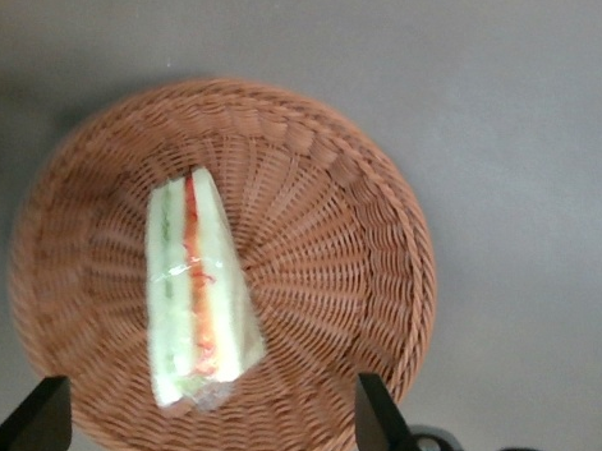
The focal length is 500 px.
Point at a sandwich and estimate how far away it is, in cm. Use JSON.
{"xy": [196, 294], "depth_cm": 29.7}
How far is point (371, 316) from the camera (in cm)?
38.4
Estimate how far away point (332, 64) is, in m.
0.37
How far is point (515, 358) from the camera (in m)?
0.40
